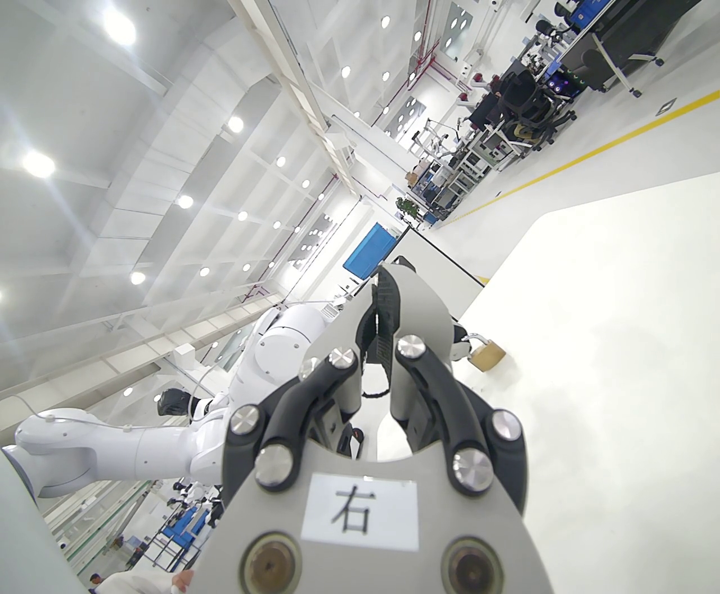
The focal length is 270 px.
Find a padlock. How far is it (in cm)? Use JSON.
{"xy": [488, 353], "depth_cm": 36.6}
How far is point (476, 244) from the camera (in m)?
3.466
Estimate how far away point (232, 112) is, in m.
3.950
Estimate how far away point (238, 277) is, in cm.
638.7
